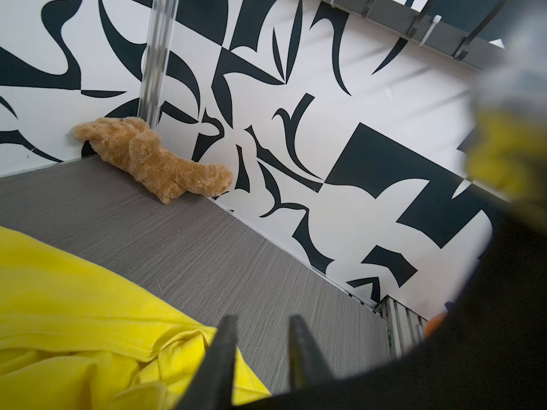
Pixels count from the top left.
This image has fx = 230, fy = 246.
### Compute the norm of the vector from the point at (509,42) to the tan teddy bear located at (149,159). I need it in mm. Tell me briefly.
About 609 mm, straight-line.

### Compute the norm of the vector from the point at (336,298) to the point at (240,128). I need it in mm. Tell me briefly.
About 413 mm, straight-line.

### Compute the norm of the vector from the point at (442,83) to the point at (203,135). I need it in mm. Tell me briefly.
About 491 mm, straight-line.

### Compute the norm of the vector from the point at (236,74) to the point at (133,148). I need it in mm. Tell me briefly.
About 261 mm, straight-line.

